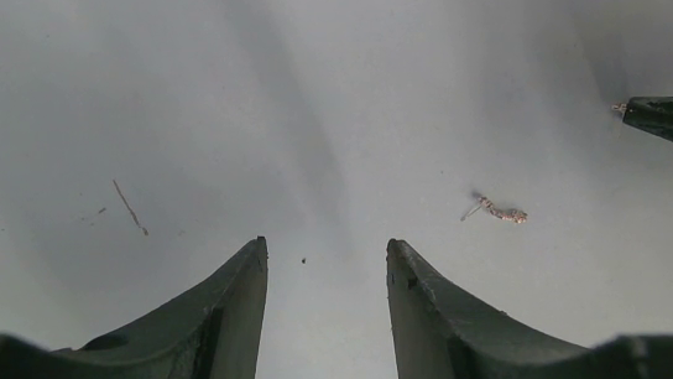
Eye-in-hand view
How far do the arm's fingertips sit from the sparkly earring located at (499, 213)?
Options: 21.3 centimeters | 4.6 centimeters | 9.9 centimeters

9.9 centimeters

